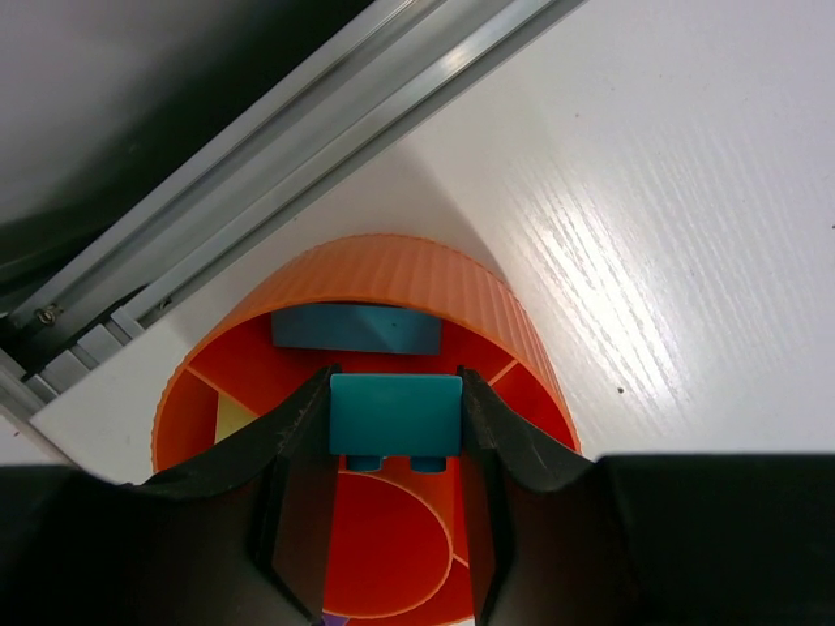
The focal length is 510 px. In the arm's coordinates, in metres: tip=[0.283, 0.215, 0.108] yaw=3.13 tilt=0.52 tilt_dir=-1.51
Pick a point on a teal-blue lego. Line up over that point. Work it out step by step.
Teal-blue lego: pixel (384, 414)
Where the gripper would land: (399, 377)
Error right in the image ≈ -0.001 m
Error up in the image ≈ 0.004 m
Image right, in the arm's axes = (cos(yaw), sin(yaw)) = (cos(3.13), sin(3.13)) = (-1.000, 0.012)
Image up, in the arm's axes = (-sin(yaw), cos(yaw)) = (-0.012, -1.000)
Move = error right × image right + error up × image up = -0.001 × (-1.000, 0.012) + 0.004 × (-0.012, -1.000) = (0.001, -0.004) m
Target = tip + move = (0.283, 0.215) + (0.001, -0.004) = (0.284, 0.211) m
Distance to move = √(0.001² + (-0.004)²) = 0.004 m
Lined up to begin with (within 0.02 m)? 0.004 < 0.02, so yes
